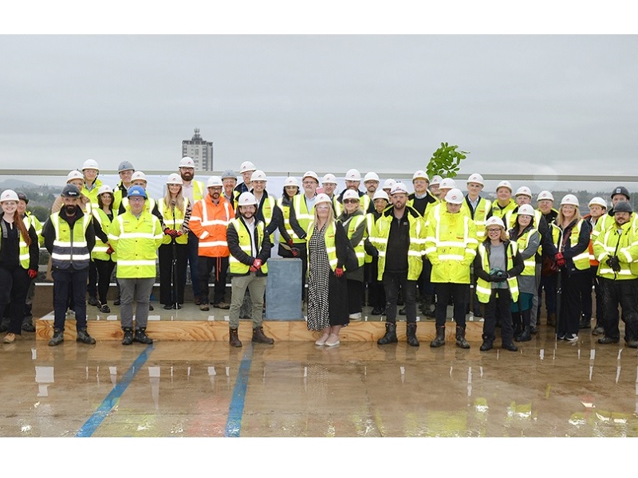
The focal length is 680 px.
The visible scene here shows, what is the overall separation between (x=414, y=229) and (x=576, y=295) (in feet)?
8.90

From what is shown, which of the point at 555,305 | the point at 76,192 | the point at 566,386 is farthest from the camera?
the point at 555,305

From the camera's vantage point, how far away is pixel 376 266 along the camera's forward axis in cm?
1025

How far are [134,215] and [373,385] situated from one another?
3.97 meters

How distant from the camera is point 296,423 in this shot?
5944 millimetres

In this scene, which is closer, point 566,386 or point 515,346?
point 566,386

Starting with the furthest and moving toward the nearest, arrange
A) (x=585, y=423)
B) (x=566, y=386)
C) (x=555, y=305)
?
1. (x=555, y=305)
2. (x=566, y=386)
3. (x=585, y=423)

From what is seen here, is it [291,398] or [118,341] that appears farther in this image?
[118,341]

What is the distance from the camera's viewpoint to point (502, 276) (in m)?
9.00

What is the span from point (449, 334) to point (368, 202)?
7.56 feet

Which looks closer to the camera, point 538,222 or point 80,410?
point 80,410

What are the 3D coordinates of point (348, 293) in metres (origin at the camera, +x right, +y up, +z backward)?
(0.42, -0.77, -9.67)

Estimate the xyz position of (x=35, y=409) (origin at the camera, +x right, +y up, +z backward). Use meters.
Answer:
(-2.61, -1.57, -6.27)

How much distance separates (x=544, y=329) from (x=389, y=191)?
10.8ft

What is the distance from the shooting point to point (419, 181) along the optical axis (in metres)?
10.4

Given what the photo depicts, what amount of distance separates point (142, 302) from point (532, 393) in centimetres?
513

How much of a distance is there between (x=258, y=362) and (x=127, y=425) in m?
2.57

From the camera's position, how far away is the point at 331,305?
9.14m

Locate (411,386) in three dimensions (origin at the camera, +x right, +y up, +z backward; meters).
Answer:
(0.97, -1.56, -7.20)

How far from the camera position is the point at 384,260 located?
931 centimetres

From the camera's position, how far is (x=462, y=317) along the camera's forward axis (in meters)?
9.28

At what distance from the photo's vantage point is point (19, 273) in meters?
9.47

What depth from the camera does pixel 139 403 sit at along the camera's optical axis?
647 centimetres
